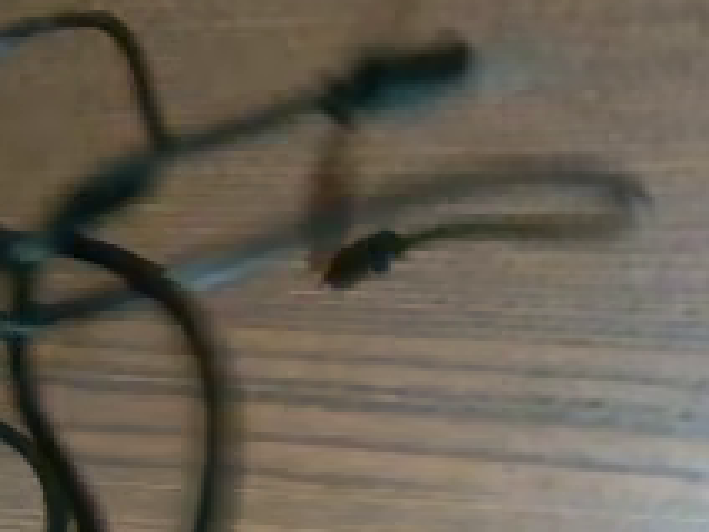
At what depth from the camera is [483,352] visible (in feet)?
0.827

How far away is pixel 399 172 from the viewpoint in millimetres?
246

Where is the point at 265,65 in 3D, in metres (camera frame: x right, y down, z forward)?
(-0.020, -0.043, 0.243)

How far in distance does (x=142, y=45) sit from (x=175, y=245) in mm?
45

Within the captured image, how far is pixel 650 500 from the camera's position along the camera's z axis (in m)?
0.257

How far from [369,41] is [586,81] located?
0.143 ft

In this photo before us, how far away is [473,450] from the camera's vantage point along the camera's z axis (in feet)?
0.842

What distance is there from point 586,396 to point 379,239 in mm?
56

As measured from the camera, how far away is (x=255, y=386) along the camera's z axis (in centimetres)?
25.6

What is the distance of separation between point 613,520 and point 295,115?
11.3 centimetres

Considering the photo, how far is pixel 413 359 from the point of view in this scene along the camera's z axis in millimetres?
253

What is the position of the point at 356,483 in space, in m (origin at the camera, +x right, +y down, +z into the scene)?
(0.000, 0.051, 0.260)

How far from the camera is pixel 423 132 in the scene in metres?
0.244

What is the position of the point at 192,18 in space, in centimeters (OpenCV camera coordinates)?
(-3.6, -5.4, 24.1)

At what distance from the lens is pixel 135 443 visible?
0.855 feet

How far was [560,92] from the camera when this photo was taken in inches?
9.50

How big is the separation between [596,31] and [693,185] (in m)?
0.037

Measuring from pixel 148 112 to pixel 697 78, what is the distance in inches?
4.33
